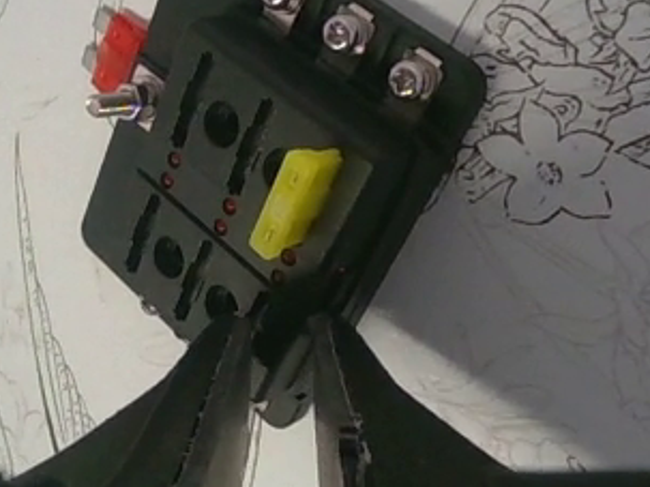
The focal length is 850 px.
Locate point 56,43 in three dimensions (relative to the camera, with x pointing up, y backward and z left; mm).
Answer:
(48, -200, 65)

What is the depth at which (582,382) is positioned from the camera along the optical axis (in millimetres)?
141

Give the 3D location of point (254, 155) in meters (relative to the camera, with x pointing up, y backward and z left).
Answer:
(0.015, -0.146, 0.012)

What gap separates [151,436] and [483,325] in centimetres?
7.6

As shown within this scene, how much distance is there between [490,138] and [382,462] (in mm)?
73

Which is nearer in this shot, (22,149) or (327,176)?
(327,176)

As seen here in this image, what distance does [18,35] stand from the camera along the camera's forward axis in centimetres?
20.7

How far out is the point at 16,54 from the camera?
0.688 ft

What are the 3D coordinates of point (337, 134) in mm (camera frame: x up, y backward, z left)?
(17, -134, -2)

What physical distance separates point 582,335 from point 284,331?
5.1cm

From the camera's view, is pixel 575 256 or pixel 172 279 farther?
pixel 172 279

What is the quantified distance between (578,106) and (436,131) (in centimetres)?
2.3

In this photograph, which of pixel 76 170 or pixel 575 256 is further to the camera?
pixel 76 170

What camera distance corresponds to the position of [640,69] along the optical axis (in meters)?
0.126

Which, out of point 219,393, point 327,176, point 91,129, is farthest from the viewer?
point 91,129

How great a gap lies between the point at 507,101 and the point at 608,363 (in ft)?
0.149

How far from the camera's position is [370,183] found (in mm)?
134

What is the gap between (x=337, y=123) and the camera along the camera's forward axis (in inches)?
5.30

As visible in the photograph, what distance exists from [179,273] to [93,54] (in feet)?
0.198

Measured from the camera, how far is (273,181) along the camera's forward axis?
0.144 m

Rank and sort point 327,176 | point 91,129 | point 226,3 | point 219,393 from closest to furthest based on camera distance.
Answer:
1. point 219,393
2. point 327,176
3. point 226,3
4. point 91,129

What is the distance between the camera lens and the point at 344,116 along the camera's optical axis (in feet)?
0.445

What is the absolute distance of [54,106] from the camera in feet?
0.673
